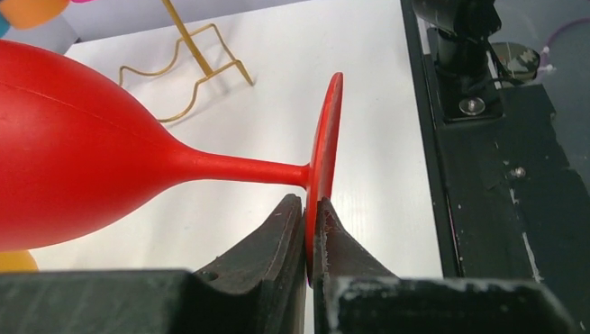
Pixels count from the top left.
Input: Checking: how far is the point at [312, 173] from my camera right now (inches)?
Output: 5.0 in
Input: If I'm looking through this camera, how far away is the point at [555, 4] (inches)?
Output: 21.4 in
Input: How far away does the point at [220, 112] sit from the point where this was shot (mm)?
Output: 593 mm
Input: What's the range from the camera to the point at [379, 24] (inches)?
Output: 24.7 in
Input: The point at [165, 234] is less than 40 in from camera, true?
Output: Yes
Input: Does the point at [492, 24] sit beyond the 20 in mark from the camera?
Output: No
